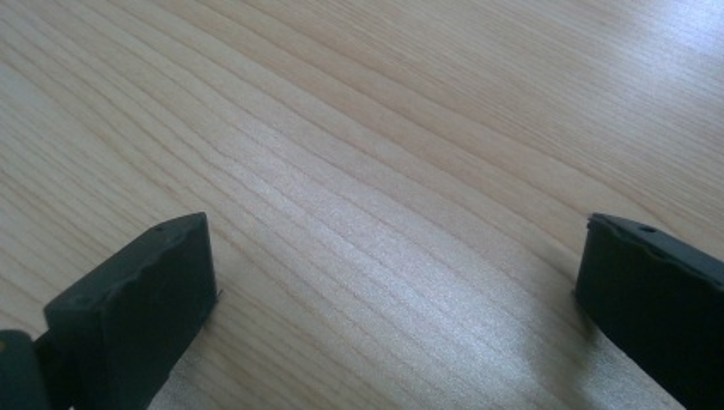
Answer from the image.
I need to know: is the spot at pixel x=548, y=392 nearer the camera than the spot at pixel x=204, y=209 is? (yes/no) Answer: yes
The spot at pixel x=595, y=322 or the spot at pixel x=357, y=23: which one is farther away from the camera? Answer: The spot at pixel x=357, y=23 is more distant.
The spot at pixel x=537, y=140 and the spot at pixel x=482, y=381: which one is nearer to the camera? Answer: That would be the spot at pixel x=482, y=381.
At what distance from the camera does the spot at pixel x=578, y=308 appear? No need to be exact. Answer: It's about 0.09 metres away.
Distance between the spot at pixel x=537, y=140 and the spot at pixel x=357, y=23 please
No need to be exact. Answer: roughly 0.08 metres
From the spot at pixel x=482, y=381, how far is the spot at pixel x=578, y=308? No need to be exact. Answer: Straight line: 0.03 metres.
